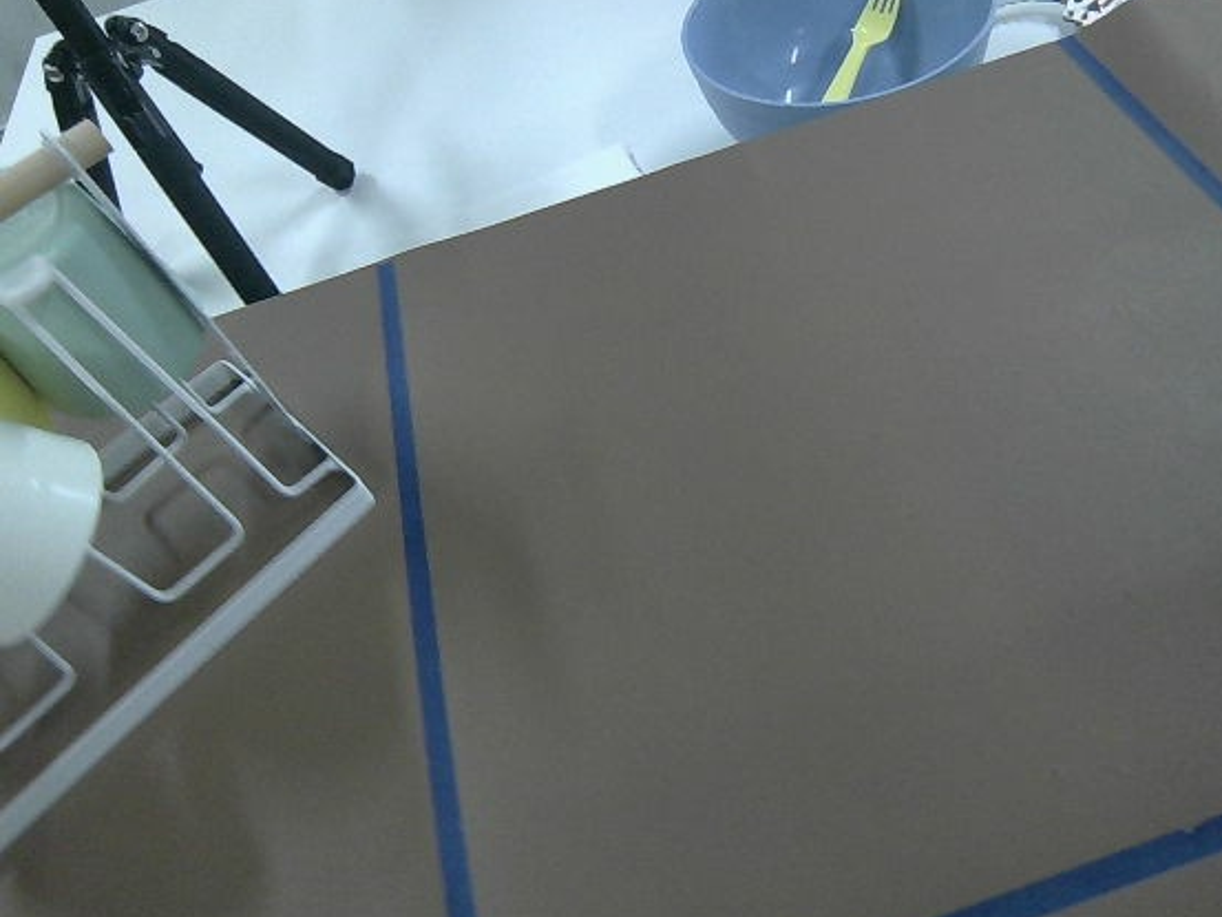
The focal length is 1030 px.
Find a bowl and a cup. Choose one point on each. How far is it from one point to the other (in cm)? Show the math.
Bowl: at (767, 25), depth ≈ 70.5 cm
Cup: at (51, 476), depth ≈ 35.5 cm
Difference across the image ≈ 39.5 cm
Depth difference = 70.5 - 35.5 = 35.0 cm
Total distance = √(difference across the image² + depth difference²) = √(39.5² + 35.0²) = 52.8 cm
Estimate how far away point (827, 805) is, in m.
0.34
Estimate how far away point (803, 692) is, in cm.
36.9
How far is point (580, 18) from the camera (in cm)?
87.1
